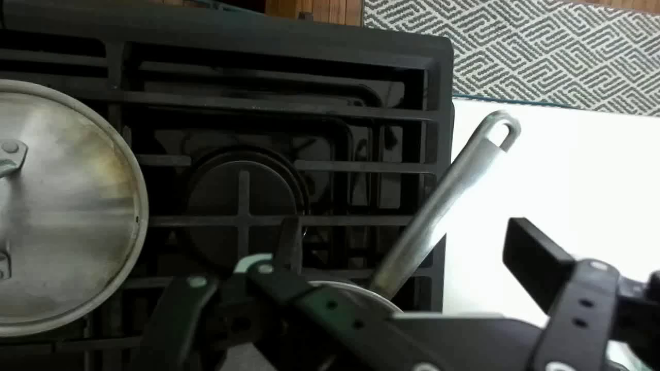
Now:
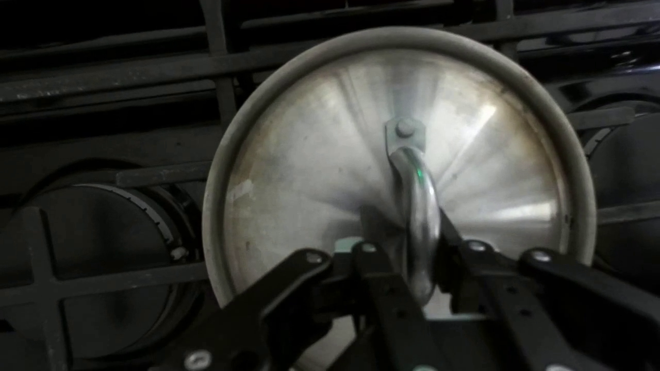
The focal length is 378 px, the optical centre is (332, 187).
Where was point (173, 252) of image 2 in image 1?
out of view
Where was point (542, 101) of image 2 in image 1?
[120, 144]
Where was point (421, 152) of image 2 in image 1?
[12, 165]
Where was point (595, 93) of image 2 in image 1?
[223, 141]
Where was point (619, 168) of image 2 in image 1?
[217, 193]
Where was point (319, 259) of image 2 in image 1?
on the gripper
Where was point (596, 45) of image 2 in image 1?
[220, 111]
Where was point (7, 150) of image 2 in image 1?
out of view
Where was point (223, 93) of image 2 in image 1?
out of view
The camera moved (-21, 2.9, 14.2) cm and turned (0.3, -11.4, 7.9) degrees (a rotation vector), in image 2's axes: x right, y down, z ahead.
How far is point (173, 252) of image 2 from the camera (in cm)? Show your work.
Same point in image 1: out of view, so can't triangulate
Estimated depth ≈ 23.4 cm
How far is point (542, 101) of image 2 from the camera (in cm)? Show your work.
Same point in image 1: (120, 144)
Lens distortion: small
Without the rotation = (120, 144) rotated by (-0.3, 11.4, -7.9) degrees = (207, 172)
Disparity in x = 207 - 542 = -335 px
Pixels from centre = 207 - 332 = -125 px
Depth = (focal length * move right - pixels from centre * move ahead) / disparity = (378 * (-21) - (-125) * 14.2) / (-335) = (-7938 - (-1775)) / (-335) = -6163 / (-335) = 18.4 cm
